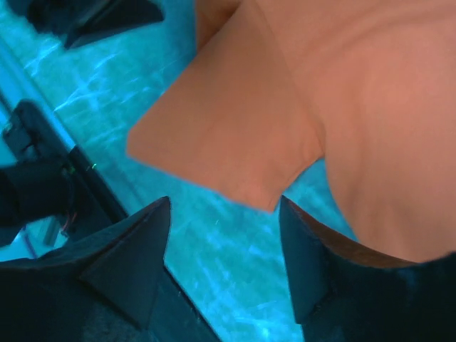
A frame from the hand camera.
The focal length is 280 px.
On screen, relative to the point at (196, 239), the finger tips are higher.
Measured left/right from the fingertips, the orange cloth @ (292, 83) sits 48 mm to the right.
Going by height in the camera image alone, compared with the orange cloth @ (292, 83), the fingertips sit lower.
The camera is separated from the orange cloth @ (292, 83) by 208 mm.
